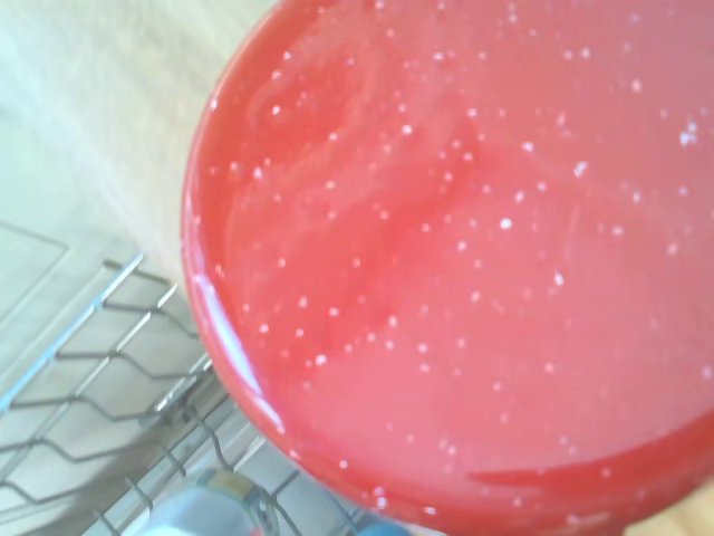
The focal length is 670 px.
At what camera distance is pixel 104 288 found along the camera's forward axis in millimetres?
455

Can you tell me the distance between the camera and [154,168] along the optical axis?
0.17 m

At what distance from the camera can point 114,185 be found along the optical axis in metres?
0.17

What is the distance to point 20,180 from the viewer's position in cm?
34.2

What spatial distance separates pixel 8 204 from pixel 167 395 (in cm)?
17.2

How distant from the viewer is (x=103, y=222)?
411mm

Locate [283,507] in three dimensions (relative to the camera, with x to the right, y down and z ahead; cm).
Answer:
(-5.5, 15.7, 44.9)

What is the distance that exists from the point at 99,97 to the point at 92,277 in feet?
0.94

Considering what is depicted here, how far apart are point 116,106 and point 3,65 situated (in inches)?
1.43

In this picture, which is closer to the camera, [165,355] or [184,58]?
[184,58]

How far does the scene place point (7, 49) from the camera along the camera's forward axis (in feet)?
0.61

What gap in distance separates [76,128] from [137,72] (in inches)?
0.88

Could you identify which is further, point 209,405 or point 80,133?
point 209,405

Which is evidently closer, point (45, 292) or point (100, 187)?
point (100, 187)

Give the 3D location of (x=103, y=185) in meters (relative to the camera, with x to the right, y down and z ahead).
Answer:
(-0.069, -0.022, 0.176)

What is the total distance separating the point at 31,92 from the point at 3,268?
0.23 m

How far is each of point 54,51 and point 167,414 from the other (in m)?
0.33

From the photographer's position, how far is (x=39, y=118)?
181mm

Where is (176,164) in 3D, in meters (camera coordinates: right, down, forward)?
(-0.049, -0.028, 0.173)

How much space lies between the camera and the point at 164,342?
0.41 meters

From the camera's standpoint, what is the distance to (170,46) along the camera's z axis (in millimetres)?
179
